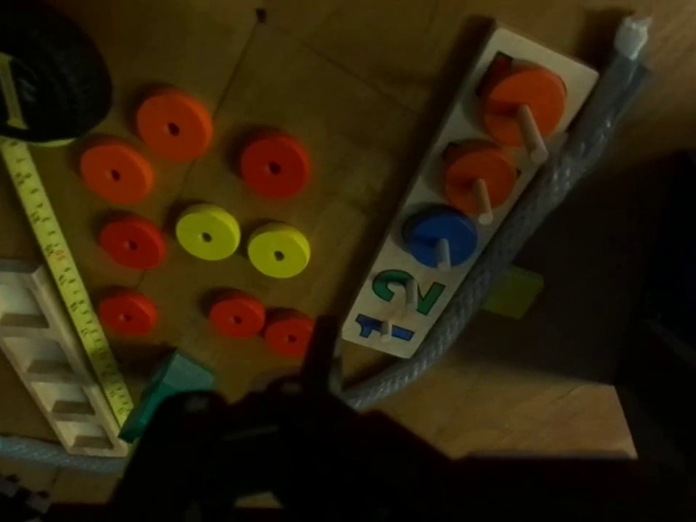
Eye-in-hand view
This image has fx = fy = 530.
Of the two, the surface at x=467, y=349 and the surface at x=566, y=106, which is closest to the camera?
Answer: The surface at x=566, y=106
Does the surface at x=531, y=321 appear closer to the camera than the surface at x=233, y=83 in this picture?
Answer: No
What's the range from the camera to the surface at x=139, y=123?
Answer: 27.8 cm
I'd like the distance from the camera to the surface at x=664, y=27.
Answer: 22.7 cm
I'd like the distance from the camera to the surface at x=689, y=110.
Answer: 24.7 cm
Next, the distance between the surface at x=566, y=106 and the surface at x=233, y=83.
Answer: 16.0 cm
